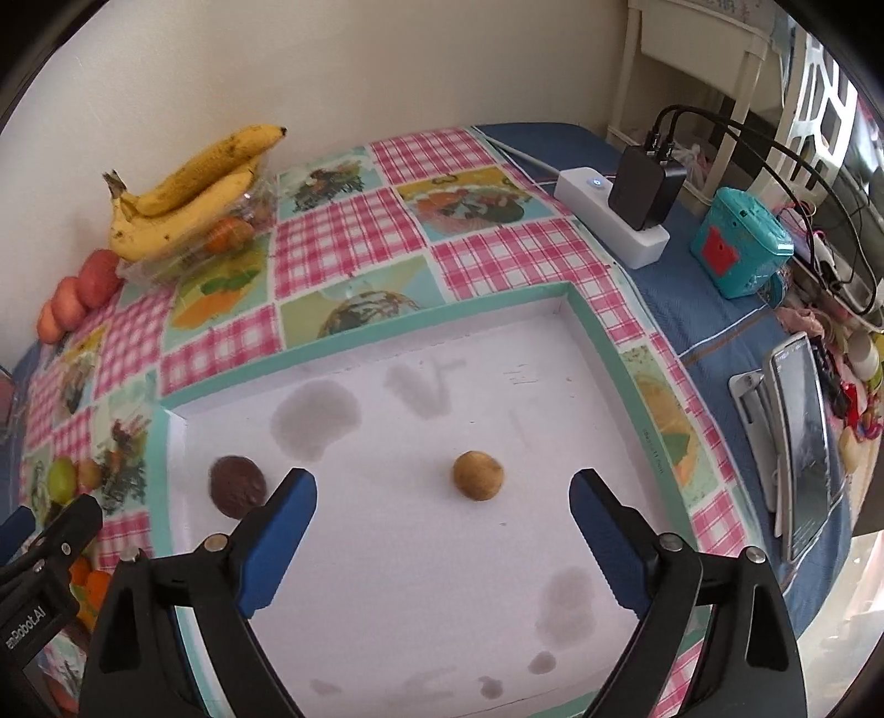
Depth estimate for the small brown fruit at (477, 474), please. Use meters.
0.155
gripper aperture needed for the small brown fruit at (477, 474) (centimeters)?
2.5
